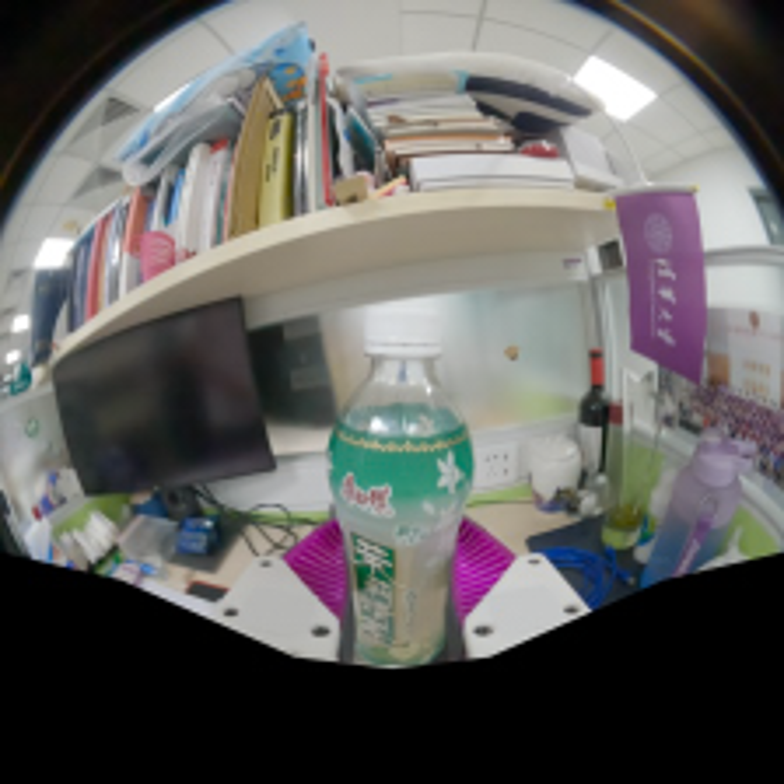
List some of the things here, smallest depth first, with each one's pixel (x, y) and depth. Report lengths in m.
1. book: [439, 169]; 0.243 m
2. book: [190, 211]; 0.293 m
3. book: [274, 201]; 0.314 m
4. blue cable: [589, 565]; 0.316 m
5. white jar: [554, 460]; 0.438 m
6. dark wine bottle: [593, 418]; 0.460 m
7. white power socket: [495, 463]; 0.541 m

